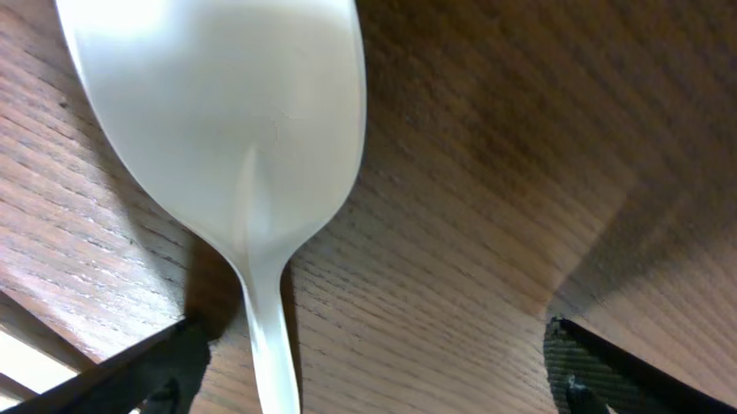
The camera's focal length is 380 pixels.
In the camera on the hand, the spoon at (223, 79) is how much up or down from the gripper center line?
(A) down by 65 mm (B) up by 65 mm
B
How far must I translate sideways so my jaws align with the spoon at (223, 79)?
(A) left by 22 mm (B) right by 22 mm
A
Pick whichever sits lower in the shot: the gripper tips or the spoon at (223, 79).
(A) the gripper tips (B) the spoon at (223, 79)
A
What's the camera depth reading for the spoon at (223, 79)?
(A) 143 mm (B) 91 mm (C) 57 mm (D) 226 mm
C
